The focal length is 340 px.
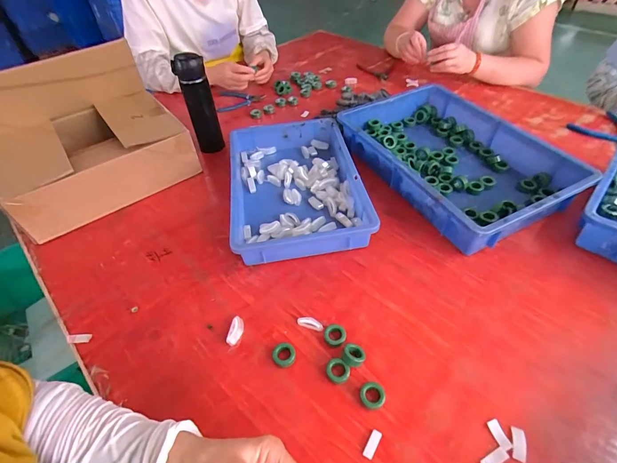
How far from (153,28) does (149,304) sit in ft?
2.711

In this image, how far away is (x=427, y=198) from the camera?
1.974 feet

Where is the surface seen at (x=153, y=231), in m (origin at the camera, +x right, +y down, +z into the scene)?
(-0.293, 0.000, 0.642)

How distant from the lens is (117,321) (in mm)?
525

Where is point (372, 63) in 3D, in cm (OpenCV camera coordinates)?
(21.9, -57.7, 117.1)

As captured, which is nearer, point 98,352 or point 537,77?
point 98,352

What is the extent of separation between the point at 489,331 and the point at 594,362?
13.1 cm

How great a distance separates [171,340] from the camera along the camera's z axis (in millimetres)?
493

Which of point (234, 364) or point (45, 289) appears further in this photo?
point (45, 289)

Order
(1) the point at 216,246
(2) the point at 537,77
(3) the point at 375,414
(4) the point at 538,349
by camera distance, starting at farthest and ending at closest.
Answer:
(2) the point at 537,77, (1) the point at 216,246, (4) the point at 538,349, (3) the point at 375,414

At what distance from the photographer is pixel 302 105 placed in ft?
3.248

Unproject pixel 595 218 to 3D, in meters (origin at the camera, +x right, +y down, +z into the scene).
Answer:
(0.449, -0.020, 0.533)

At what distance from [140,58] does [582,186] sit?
1.116 metres

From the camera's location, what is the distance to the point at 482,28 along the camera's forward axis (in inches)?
41.96

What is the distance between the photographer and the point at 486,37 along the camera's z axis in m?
1.088

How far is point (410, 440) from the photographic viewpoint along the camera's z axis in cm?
39.8

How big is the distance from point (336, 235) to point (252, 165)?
0.317 metres

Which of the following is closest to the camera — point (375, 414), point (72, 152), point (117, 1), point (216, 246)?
point (375, 414)

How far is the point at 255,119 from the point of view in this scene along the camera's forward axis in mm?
923

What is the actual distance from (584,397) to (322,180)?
0.515 meters

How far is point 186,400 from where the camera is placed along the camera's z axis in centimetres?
44.0

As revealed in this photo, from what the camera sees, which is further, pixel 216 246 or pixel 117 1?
pixel 117 1

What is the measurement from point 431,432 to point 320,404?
13.4 cm
